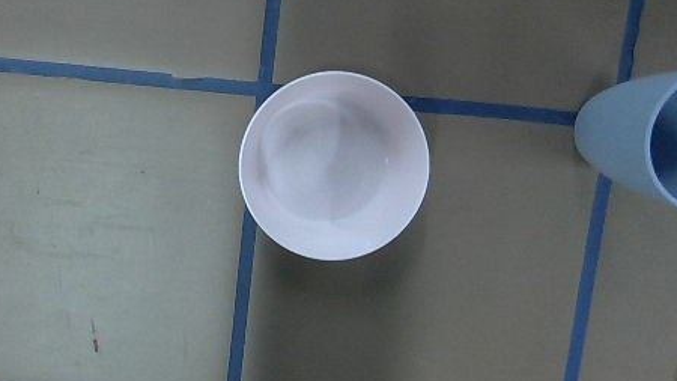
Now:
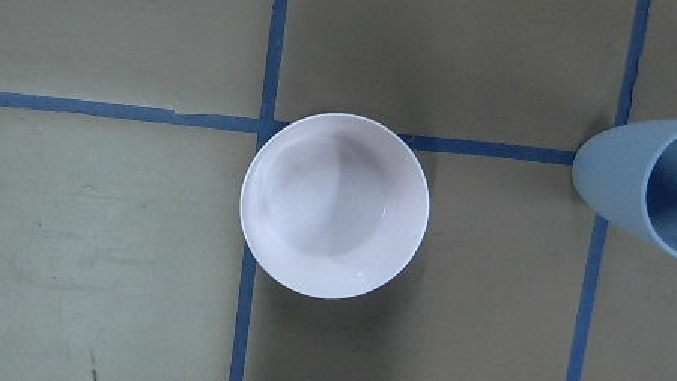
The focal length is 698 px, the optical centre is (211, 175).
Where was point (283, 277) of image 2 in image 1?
[284, 242]
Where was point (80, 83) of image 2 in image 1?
[77, 48]
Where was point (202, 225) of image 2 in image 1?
[201, 190]
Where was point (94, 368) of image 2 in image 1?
[94, 337]
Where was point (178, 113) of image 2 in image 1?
[176, 77]
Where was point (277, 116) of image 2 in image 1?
[276, 79]
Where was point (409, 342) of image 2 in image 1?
[412, 307]
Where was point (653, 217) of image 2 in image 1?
[658, 171]
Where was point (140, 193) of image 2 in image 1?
[139, 159]
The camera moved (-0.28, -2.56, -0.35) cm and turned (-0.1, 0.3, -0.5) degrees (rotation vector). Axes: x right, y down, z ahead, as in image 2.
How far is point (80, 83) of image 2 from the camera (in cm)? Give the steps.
Match in image 1: (77, 48)
Lens distortion: small
Without the rotation = (77, 48) rotated by (0.1, -0.3, 0.5) degrees = (74, 45)
Shift in y = 45 - 83 = -38 px
Pixels from centre = 45 - 175 = -130 px
Depth = (focal length * move down - pixels from centre * move ahead) / shift = (698 * (-2.56) - (-130) * (-0.35)) / (-38) = (-1786.88 - 45.5) / (-38) = -1832.38 / (-38) = 48.2 cm
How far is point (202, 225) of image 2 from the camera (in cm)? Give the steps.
Match in image 1: (201, 190)
Lens distortion: small
Without the rotation = (201, 190) rotated by (0.1, -0.3, 0.5) degrees = (197, 189)
Shift in y = 189 - 225 = -36 px
Pixels from centre = 189 - 175 = 14 px
Depth = (focal length * move down - pixels from centre * move ahead) / shift = (698 * (-2.56) - 14 * (-0.35)) / (-36) = (-1786.88 - (-4.9)) / (-36) = -1781.98 / (-36) = 49.5 cm
